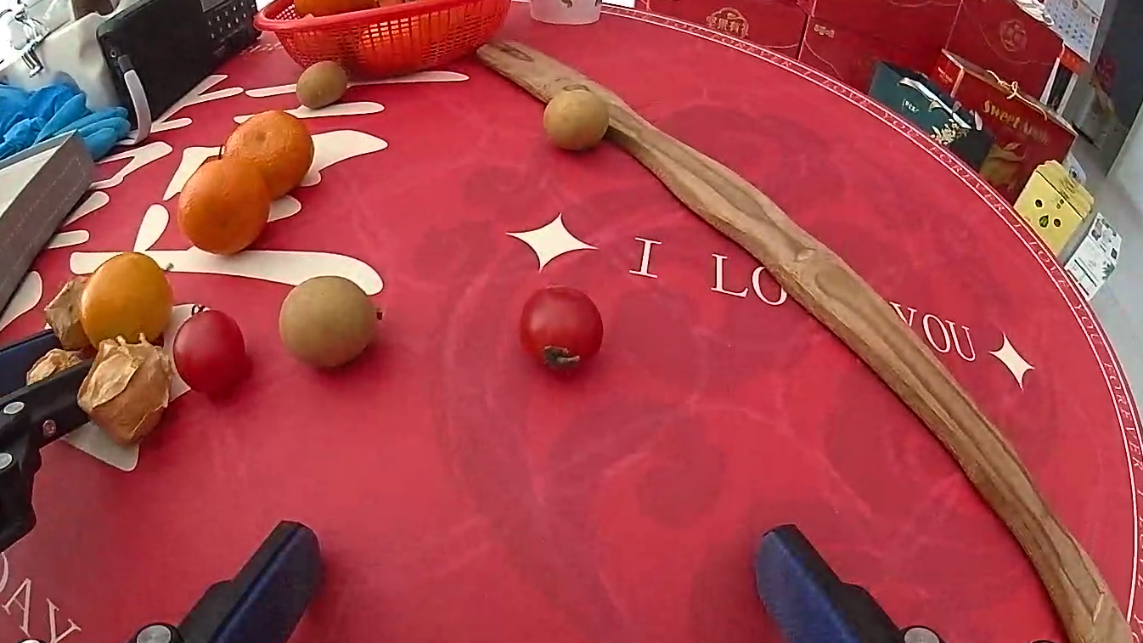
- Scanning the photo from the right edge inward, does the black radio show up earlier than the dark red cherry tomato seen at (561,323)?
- no
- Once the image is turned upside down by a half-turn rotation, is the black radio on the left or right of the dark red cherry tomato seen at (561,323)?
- right
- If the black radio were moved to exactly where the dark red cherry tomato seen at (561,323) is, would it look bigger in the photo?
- yes
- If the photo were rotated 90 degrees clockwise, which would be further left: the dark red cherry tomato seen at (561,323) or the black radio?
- the dark red cherry tomato
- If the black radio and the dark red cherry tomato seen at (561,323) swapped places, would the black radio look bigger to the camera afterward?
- yes
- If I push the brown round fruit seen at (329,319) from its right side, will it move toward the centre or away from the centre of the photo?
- away from the centre
